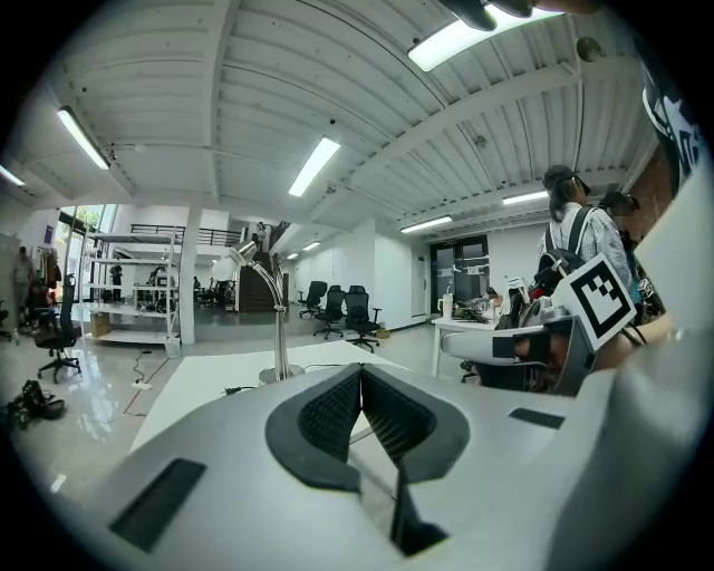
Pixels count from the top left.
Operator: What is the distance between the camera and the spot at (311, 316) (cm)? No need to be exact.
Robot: 469
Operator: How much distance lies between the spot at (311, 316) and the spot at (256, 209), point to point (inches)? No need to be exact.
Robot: 122
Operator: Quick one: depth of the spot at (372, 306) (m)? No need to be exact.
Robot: 3.87
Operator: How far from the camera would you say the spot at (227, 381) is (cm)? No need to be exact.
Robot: 41
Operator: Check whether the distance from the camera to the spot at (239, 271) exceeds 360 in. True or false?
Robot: False.
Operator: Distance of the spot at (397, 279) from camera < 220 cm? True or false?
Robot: False.
